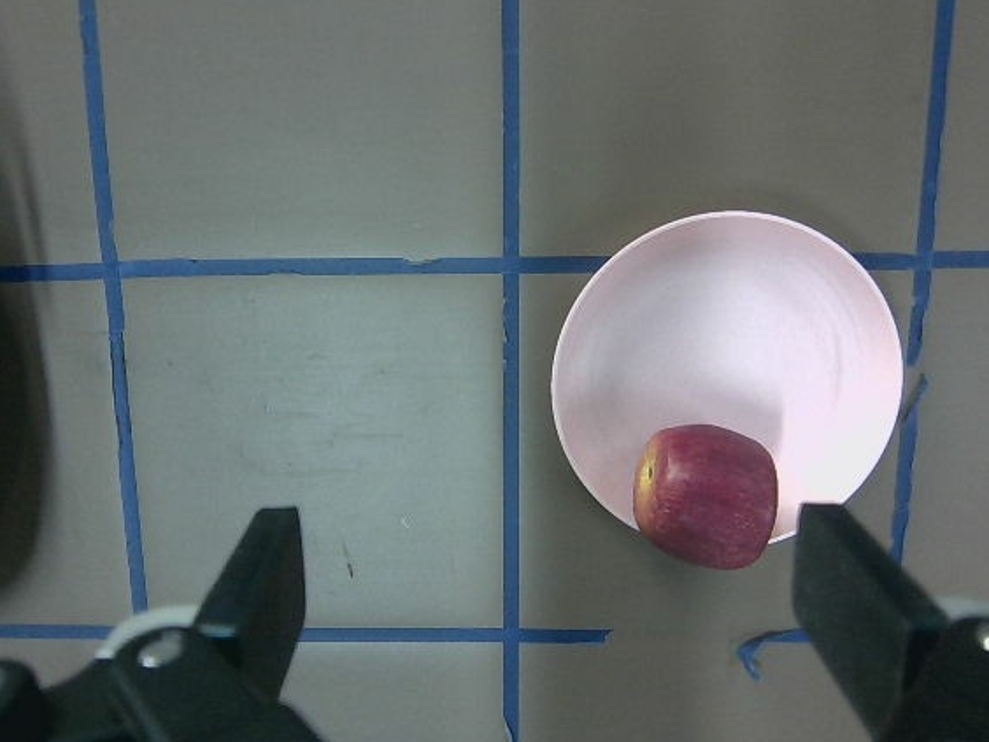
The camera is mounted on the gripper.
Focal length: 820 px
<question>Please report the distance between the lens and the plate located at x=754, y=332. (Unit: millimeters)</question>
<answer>480 millimeters</answer>
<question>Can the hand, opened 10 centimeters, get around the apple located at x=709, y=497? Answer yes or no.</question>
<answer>yes</answer>
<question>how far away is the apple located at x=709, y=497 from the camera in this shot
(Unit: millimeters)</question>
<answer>423 millimeters</answer>
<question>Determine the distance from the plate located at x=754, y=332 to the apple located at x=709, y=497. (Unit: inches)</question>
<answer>4.3 inches</answer>
